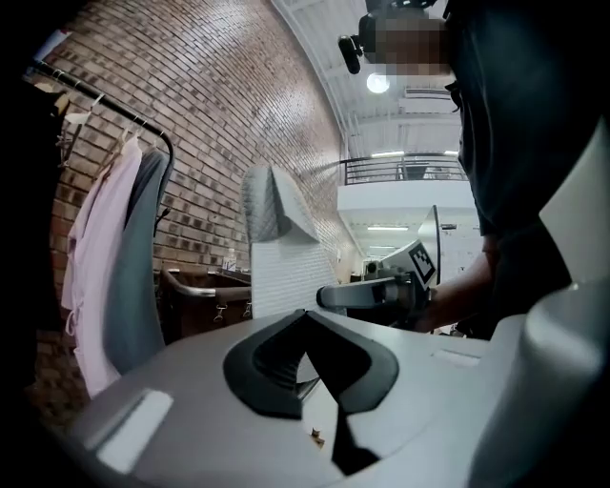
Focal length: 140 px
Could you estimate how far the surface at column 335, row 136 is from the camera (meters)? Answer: It's roughly 3.127m from the lens.
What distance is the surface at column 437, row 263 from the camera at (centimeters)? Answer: 101.4cm from the camera.
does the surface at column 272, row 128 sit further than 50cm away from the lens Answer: yep
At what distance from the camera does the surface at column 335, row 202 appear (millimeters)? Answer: Around 3012mm.
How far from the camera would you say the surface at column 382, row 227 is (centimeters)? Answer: Its depth is about 380.8cm.
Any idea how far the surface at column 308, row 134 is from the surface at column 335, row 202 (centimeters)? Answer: Somewhere around 151.6cm.
